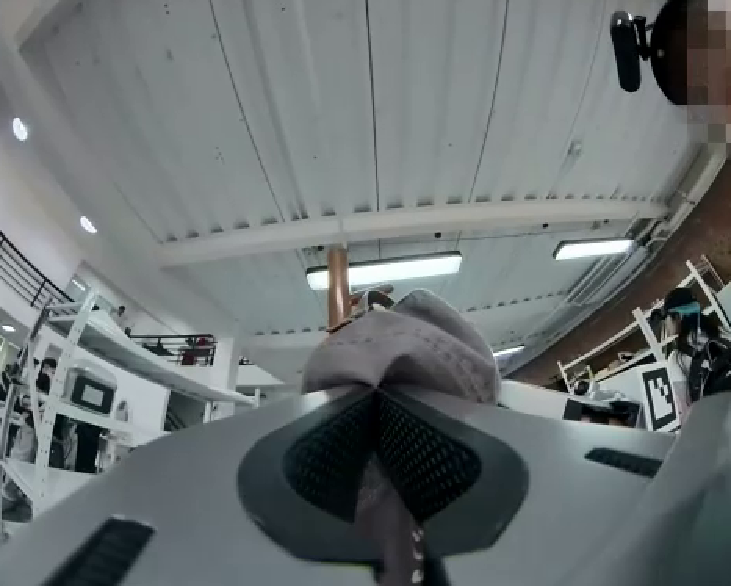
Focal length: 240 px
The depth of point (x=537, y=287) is 3.1 meters.
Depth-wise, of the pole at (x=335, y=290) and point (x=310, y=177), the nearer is the pole at (x=335, y=290).
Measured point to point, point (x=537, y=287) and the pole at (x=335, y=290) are 3.8 meters apart.
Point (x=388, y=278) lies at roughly 1.8 meters from the camera.
